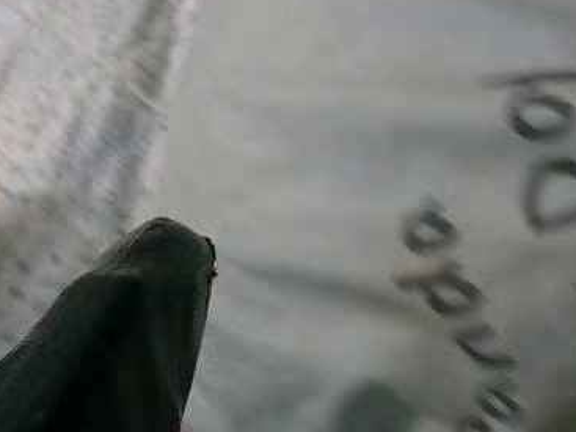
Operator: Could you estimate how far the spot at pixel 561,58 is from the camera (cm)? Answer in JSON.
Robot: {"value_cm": 17.6}
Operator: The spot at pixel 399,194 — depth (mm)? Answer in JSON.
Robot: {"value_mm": 188}
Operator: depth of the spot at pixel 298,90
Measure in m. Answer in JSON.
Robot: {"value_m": 0.221}
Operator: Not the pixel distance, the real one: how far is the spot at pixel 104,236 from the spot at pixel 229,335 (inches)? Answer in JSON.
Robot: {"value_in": 7.4}
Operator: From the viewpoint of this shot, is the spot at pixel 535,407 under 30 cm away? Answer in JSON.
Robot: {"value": true}
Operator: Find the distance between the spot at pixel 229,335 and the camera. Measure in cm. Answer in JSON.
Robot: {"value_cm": 22.6}
